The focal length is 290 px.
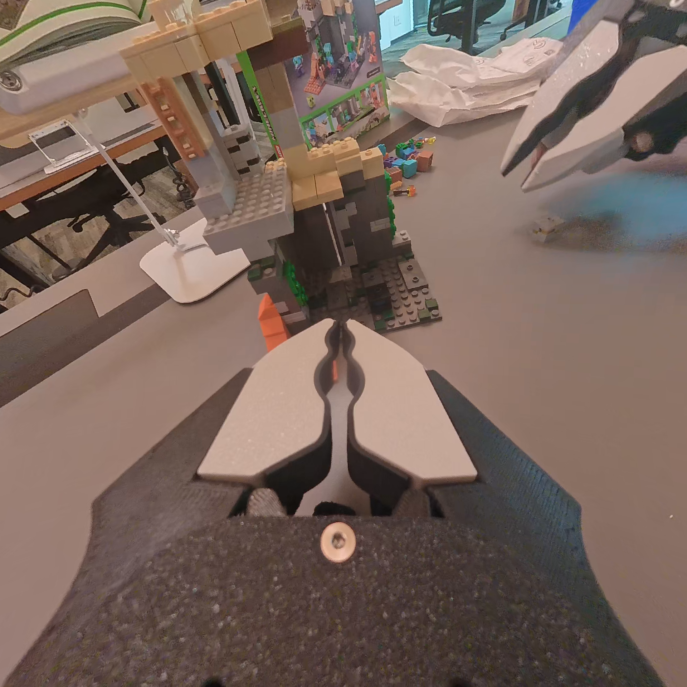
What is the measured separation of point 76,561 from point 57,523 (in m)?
0.033

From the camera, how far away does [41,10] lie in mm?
180

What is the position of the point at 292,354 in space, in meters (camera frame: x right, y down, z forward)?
(-0.018, 0.004, 0.101)

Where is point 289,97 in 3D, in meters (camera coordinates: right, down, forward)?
(-0.031, -0.142, 0.167)

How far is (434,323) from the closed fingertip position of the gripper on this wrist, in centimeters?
9.2

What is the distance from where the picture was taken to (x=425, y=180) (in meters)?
0.337

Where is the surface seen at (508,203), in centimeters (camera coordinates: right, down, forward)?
(15.7, -13.3, 27.5)

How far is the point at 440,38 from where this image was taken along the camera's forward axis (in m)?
3.749

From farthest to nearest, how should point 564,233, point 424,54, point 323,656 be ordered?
point 424,54, point 564,233, point 323,656

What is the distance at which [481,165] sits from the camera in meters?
0.328

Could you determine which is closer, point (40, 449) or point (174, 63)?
point (174, 63)

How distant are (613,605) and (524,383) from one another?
0.095 m

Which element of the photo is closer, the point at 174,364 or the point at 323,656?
the point at 323,656

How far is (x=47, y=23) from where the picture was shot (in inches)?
7.11

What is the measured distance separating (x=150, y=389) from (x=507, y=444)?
25.0cm

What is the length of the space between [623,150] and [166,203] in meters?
3.101

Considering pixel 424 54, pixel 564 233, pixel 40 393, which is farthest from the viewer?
pixel 424 54

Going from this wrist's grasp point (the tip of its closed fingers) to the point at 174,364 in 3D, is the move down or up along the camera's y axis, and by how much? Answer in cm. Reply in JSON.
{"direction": "down", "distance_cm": 2.6}

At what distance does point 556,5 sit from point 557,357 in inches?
215.10

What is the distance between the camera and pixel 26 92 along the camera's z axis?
19.1cm

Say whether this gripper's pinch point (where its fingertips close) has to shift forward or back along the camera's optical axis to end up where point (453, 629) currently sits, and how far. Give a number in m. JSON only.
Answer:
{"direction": "back", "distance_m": 0.103}

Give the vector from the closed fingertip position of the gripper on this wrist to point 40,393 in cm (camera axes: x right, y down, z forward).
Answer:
(-26.8, 5.4, 11.2)

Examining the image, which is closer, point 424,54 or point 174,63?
point 174,63

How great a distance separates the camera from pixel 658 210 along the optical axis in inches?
8.86

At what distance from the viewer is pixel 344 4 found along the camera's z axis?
0.380 meters

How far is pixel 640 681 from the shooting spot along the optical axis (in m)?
0.039

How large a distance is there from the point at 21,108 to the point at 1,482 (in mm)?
260
